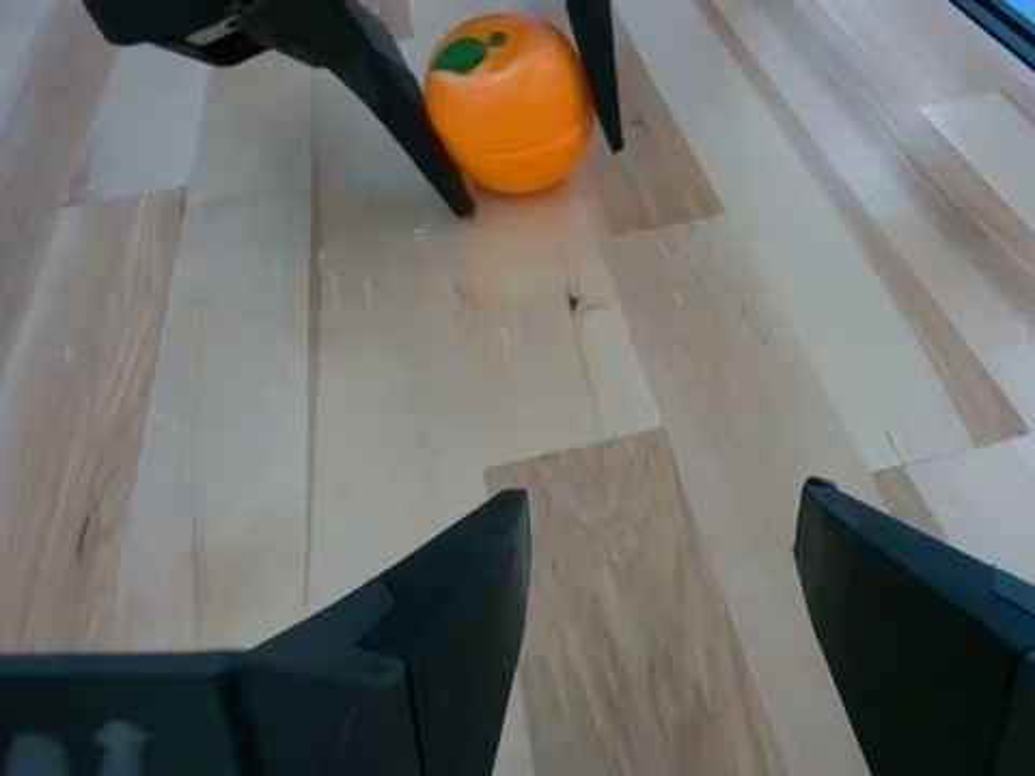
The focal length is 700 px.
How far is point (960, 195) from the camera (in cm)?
23.4
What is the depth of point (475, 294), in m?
0.216
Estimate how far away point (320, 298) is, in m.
0.219
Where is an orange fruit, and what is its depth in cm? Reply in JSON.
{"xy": [507, 93], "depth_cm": 20.2}
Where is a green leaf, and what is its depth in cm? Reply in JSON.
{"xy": [464, 52], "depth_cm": 20.3}
